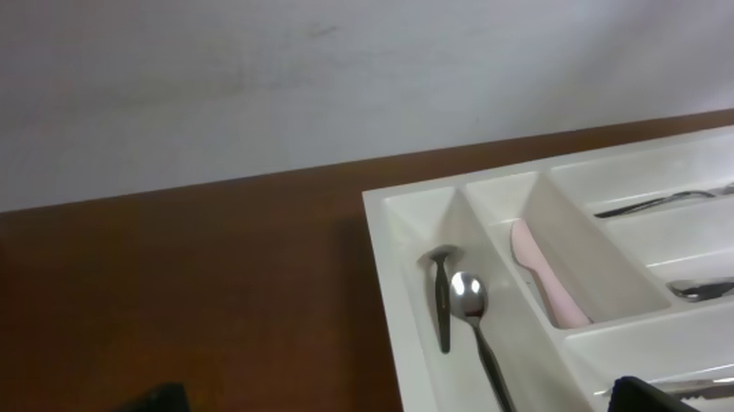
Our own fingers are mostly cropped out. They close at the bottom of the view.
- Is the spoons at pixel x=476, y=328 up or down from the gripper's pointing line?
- down
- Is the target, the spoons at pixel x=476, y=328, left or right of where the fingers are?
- right
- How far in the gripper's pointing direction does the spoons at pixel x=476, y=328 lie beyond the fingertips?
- 19.7 cm
